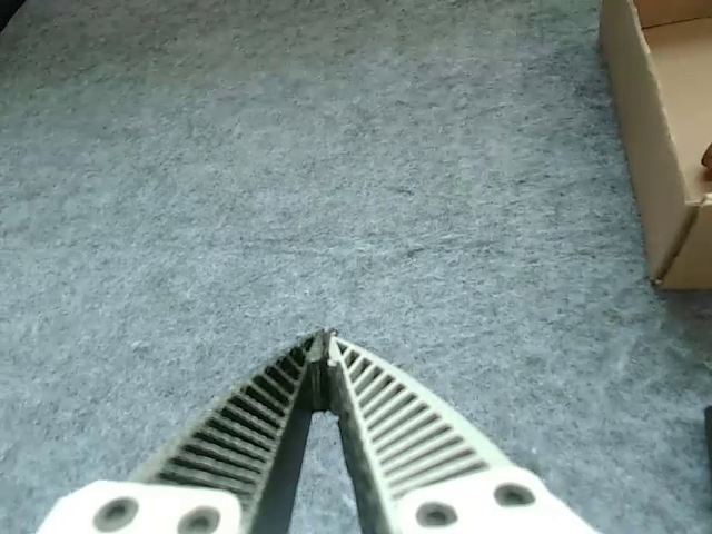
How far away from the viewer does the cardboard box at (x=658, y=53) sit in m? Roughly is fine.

0.24

